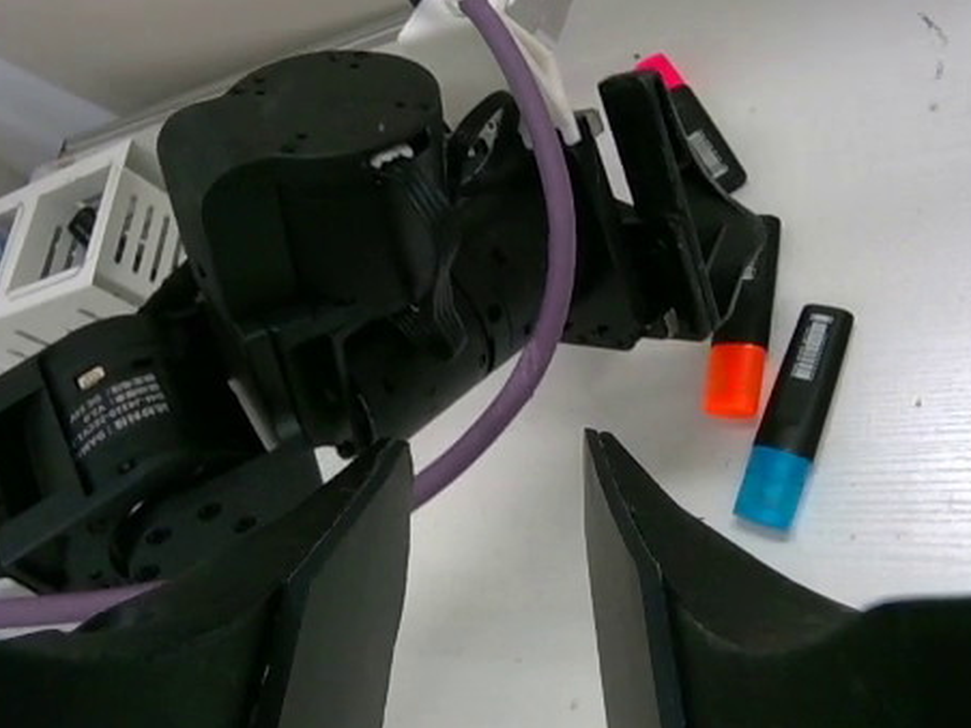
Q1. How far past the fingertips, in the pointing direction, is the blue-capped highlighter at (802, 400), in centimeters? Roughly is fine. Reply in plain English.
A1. The forward distance from the fingertips along the gripper's axis to the blue-capped highlighter at (802, 400) is 14 centimeters.

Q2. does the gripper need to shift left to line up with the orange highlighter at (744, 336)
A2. No

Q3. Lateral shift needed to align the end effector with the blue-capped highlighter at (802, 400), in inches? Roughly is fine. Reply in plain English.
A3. Measured left/right from the fingertips, the blue-capped highlighter at (802, 400) sits 5 inches right.

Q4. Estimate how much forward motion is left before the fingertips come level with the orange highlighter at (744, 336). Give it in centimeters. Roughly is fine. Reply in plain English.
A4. For the fingertips to be even with the orange highlighter at (744, 336), the arm must advance 18 centimeters.

